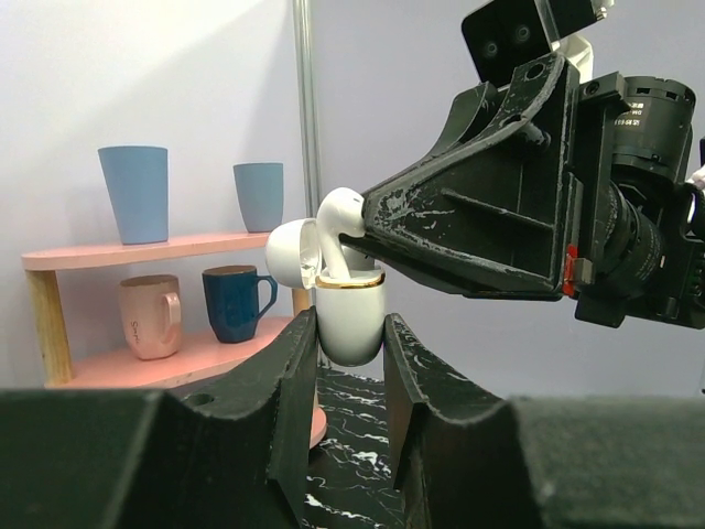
What's the camera depth reading for the spot at pixel 239,293, in cm? Return JSON.
Answer: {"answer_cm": 64.3}
the spot at pixel 52,425 further from lens than the spot at pixel 464,402
Return JSON.
Answer: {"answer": false}
In terms of distance to the camera, which is greater: the spot at pixel 567,54 or the spot at pixel 387,139? Return JSON.
Answer: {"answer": "spot at pixel 387,139"}
What distance is the spot at pixel 9,246 from the camera at, in cm? Return JSON.
Answer: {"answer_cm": 56.8}
The spot at pixel 100,270 is how far from the camera, in cm? Return JSON.
Answer: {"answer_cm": 66.6}
